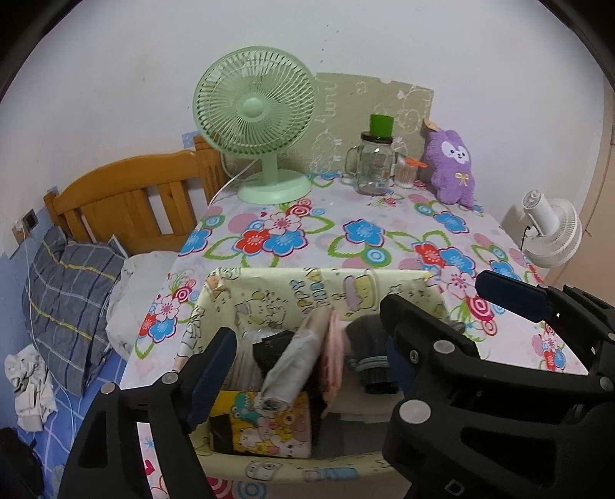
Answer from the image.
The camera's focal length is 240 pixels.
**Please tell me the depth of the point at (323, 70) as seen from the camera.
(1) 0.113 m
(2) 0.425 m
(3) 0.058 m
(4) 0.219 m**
(2) 0.425 m

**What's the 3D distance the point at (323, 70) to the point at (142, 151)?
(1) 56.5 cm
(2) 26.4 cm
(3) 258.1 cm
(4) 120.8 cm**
(1) 56.5 cm

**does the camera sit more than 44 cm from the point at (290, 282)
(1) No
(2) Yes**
(1) No

